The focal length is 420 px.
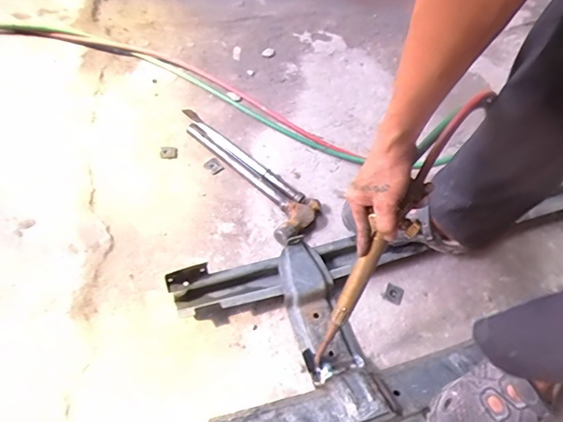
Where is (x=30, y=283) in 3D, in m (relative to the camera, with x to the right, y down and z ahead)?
(-0.443, 0.128, 0.749)

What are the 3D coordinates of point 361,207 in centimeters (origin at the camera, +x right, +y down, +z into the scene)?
(10.0, -0.5, 52.9)

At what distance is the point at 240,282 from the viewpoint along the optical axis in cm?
76.9

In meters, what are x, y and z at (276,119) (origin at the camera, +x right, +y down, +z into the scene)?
(-0.011, -0.219, 1.013)

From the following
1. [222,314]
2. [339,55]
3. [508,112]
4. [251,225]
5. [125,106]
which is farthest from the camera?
[339,55]

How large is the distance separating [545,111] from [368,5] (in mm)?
966

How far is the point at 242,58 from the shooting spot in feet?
3.64

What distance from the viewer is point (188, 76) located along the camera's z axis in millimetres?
1055

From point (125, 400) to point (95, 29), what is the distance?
0.91 m

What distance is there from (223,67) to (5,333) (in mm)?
754

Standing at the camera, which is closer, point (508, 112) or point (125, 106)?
point (508, 112)

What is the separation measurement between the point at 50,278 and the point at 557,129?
826 mm

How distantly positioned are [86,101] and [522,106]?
905 mm

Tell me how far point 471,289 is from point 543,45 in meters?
0.51

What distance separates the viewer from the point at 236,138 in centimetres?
96.0

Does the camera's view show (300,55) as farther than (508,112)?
Yes

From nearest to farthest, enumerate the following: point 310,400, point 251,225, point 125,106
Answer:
point 310,400
point 251,225
point 125,106

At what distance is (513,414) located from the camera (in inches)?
23.74

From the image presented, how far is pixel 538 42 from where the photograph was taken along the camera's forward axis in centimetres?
48.9

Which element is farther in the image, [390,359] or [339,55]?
[339,55]

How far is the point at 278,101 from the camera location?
1.04 metres

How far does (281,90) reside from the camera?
106.2 centimetres

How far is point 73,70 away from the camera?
1.06 metres
